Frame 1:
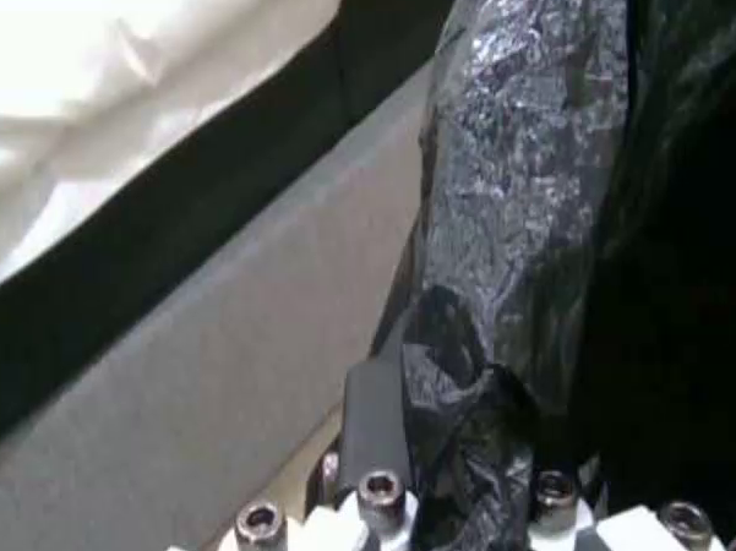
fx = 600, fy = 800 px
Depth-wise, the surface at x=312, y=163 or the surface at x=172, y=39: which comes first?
It looks like the surface at x=172, y=39 is nearer.

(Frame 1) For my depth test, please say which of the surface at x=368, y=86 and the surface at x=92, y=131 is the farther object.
the surface at x=368, y=86

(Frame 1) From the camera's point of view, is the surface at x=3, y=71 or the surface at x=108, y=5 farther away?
The surface at x=108, y=5.

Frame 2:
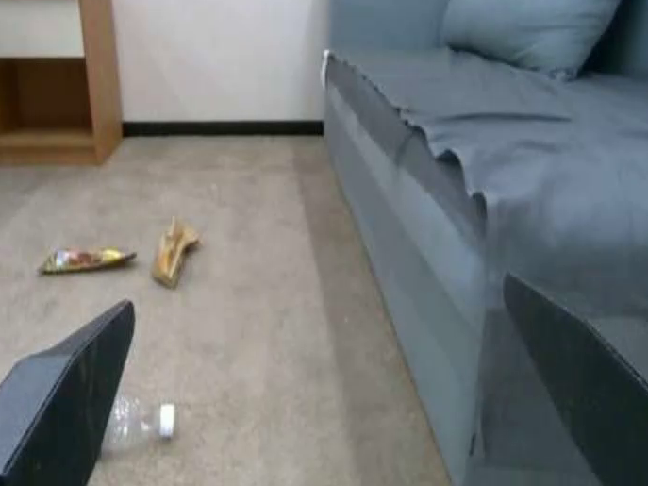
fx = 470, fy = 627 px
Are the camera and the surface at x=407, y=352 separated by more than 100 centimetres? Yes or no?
No.

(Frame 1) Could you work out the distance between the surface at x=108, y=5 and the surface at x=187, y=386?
About 22.1 centimetres apart.

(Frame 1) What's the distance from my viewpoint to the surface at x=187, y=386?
Approximately 47.8 centimetres.

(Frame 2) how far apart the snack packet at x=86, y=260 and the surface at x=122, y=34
Looks like 99.2 centimetres.

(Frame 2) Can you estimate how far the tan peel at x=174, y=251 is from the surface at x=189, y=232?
Looks like 10.5 centimetres.

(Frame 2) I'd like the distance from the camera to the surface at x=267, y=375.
The camera is 75.6 centimetres from the surface at x=267, y=375.

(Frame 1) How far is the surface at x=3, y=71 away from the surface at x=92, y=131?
Roughly 6.2 centimetres in a straight line.

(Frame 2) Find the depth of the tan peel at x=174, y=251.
Maybe 98.5 centimetres.

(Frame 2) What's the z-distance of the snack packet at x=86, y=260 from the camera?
I'd estimate 98.8 centimetres.

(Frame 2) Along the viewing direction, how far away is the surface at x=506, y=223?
It's about 43.0 centimetres away.

